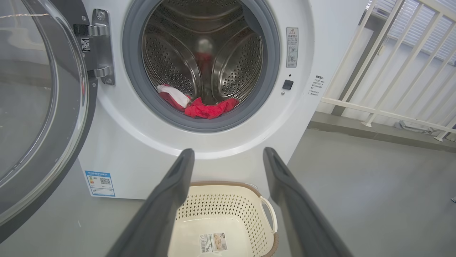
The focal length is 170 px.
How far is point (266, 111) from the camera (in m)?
0.441
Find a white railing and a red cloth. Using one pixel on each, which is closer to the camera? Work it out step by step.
White railing: pixel (404, 110), depth ≈ 132.8 cm
Red cloth: pixel (209, 111), depth ≈ 47.7 cm
Depths: 47.7 < 132.8
Answer: red cloth
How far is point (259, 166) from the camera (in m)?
0.515
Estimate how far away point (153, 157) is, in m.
0.460
